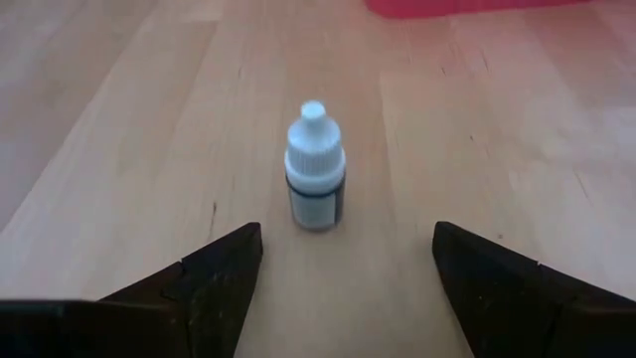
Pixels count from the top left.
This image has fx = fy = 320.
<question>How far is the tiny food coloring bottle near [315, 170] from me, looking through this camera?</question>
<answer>Approx. 9 centimeters</answer>
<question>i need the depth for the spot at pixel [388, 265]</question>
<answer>Approx. 10 centimeters</answer>
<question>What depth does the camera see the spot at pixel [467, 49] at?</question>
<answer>Approx. 17 centimeters</answer>
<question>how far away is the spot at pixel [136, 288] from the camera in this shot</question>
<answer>Approx. 6 centimeters</answer>
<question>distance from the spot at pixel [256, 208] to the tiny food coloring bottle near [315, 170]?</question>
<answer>Approx. 4 centimeters</answer>
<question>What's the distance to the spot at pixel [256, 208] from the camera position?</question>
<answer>Approx. 12 centimeters</answer>
